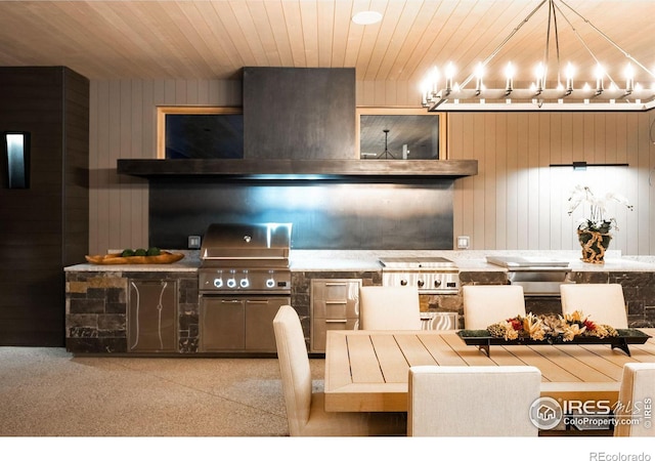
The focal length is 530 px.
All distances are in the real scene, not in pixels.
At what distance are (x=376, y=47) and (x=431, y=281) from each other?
189 cm

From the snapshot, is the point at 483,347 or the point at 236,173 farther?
the point at 236,173

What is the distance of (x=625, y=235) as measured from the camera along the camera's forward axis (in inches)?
200

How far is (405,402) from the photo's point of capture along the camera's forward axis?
1.77 m

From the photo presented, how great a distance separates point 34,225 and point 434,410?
173 inches

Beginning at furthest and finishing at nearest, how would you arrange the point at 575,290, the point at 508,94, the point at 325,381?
the point at 575,290
the point at 508,94
the point at 325,381

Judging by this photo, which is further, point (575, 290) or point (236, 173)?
point (236, 173)

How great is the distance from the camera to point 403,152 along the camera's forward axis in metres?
5.07

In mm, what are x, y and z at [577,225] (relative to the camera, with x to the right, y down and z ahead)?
(2388, -44, 5090)

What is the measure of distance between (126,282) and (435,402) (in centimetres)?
355

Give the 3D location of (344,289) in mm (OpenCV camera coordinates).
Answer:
(138, 481, 4359)

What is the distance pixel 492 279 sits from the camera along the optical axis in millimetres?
4336

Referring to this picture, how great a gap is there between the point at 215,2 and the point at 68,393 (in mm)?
2708

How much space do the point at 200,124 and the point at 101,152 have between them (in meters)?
0.97

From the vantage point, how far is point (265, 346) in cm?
438

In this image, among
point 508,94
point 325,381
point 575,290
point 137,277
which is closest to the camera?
point 325,381

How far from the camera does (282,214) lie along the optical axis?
504 cm

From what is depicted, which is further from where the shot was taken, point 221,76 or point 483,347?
point 221,76

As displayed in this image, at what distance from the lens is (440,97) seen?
98.6 inches

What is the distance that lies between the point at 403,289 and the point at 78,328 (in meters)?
2.88

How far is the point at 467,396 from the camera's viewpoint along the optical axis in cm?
143

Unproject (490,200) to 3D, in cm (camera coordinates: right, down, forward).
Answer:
(156, -29, 510)

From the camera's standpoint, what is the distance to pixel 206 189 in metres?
5.04
